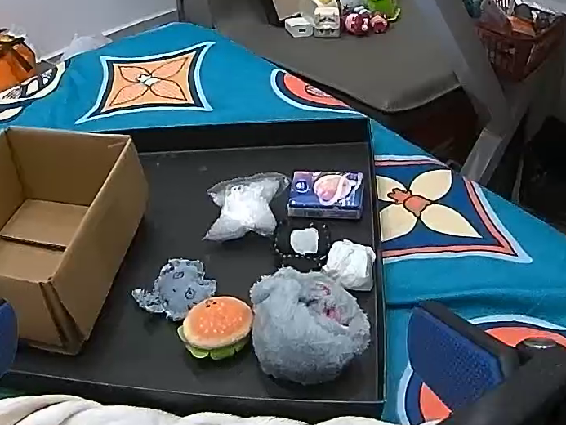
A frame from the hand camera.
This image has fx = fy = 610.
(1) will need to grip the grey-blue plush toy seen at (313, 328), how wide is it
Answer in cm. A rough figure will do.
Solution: 8
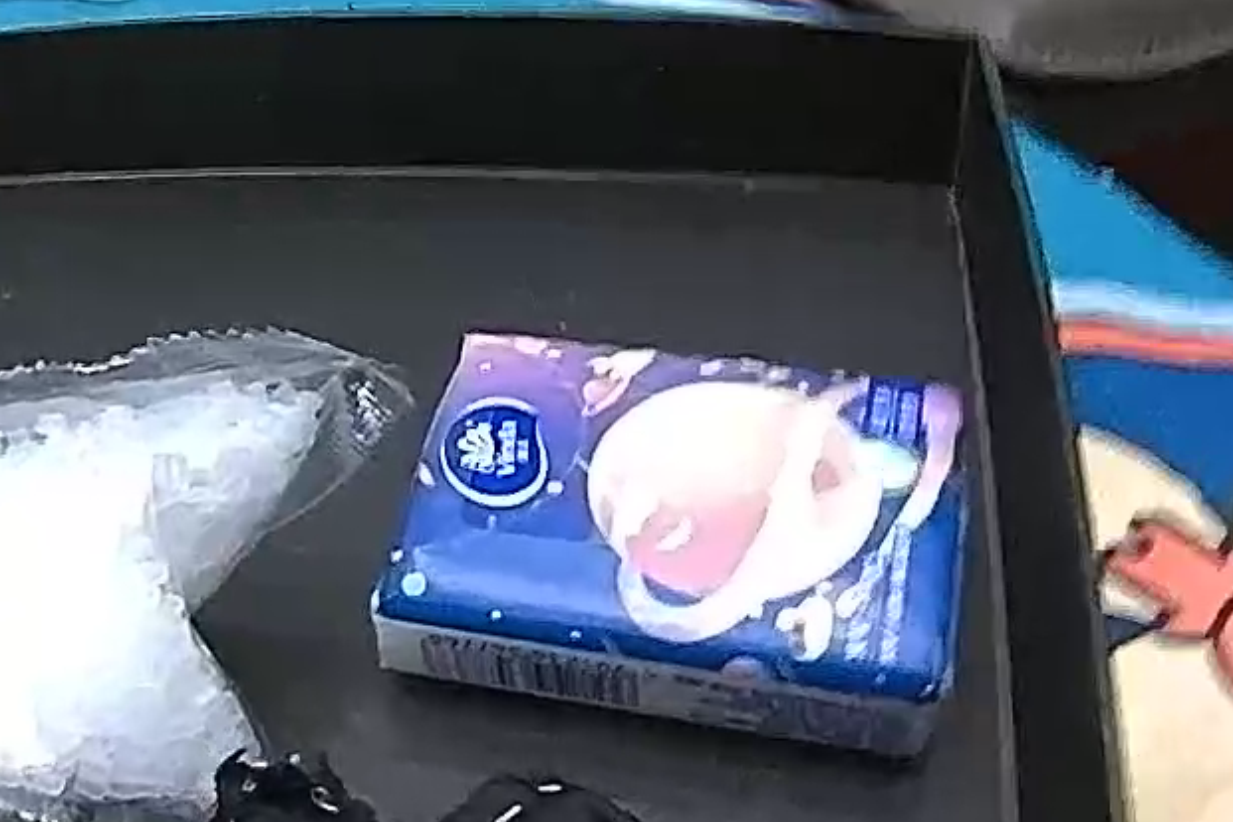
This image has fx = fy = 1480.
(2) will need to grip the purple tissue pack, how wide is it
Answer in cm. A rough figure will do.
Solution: 7
